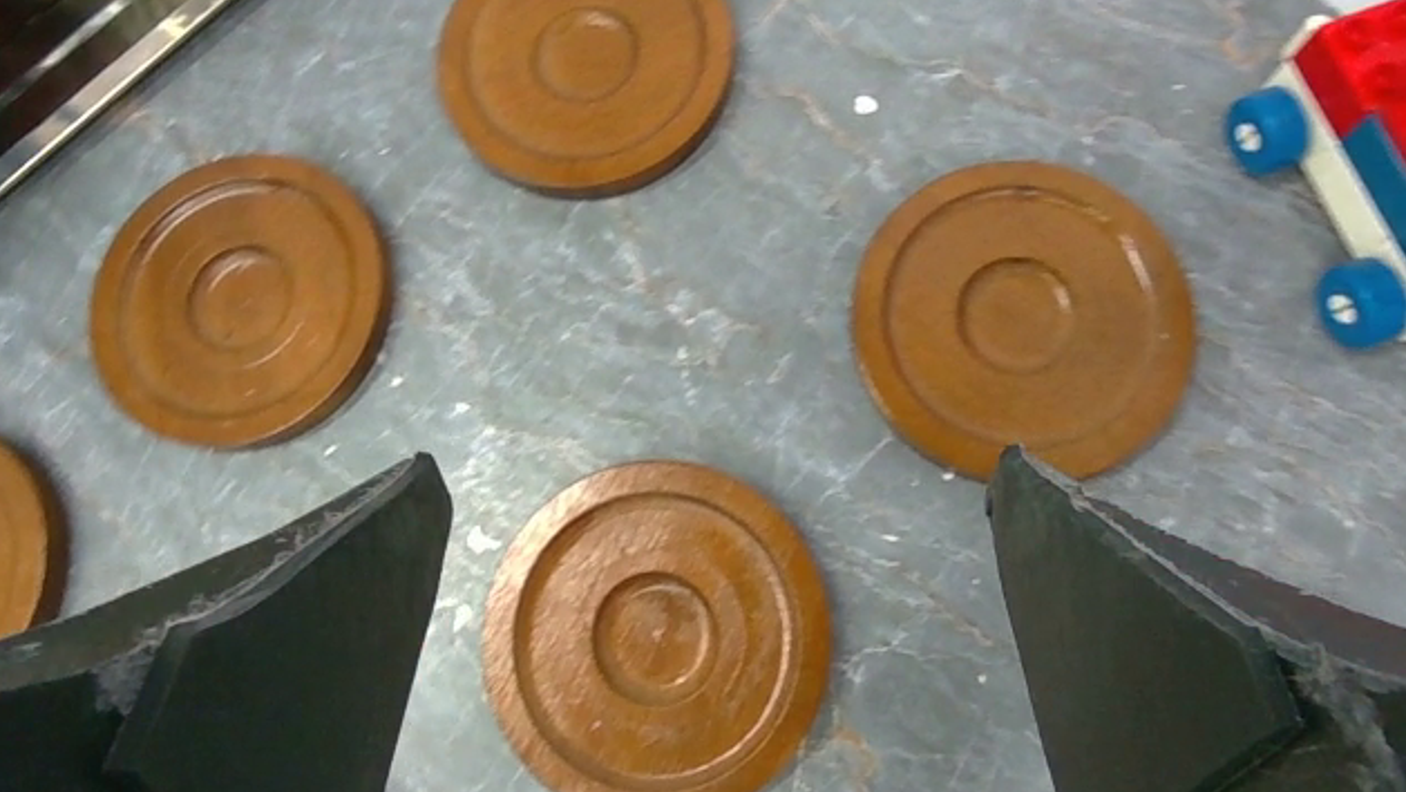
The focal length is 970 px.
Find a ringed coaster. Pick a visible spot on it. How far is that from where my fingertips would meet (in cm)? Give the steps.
Where the fingertips would meet: pixel (715, 477), depth ≈ 15.0 cm
Ringed coaster: pixel (1024, 332), depth ≈ 31.7 cm
Ahead = object depth - fingertip depth = 31.7 - 15.0 = 16.7 cm
Right of the fingertips ≈ 10.0 cm
Down from the fingertips ≈ -2.8 cm
Total distance = √(ahead² + right² + down²) = √(16.7² + 10.0² + (-2.8)²) = 19.7 cm
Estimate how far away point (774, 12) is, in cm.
36.3
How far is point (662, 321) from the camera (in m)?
0.336
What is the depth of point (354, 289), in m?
0.338
